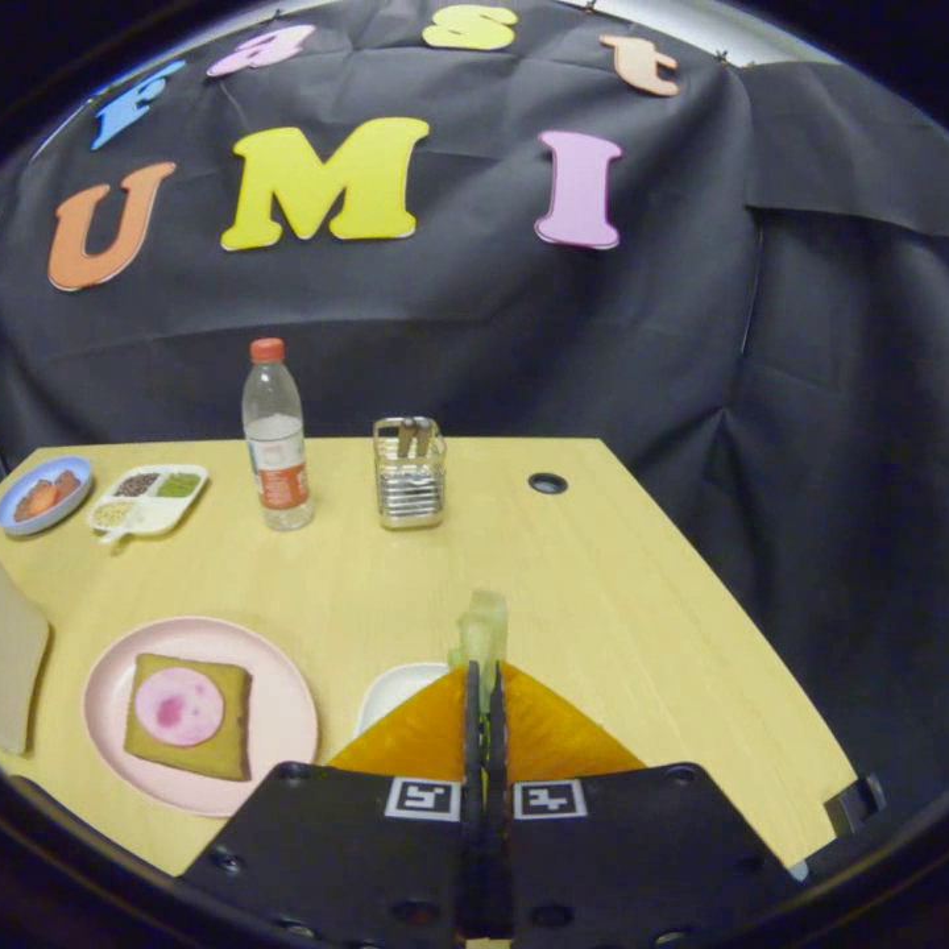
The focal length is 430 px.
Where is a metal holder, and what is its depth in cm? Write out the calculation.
Pixel: (409, 472)
Edge pixels: (376, 473), (444, 473)
Apparent size = 444 - 376 = 68 px
Actual size ≈ 7.5 cm
Depth = focal length * actual size / apparent size = 430 * 7.5 / 68 = 47.4 cm
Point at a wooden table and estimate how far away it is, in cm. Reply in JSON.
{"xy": [622, 606], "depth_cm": 40.0}
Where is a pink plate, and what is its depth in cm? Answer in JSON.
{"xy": [282, 705], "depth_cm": 23.5}
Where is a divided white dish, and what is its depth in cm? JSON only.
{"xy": [148, 498], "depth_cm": 40.8}
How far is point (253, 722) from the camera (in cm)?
21.6
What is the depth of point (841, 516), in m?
0.595
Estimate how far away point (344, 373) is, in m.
0.718
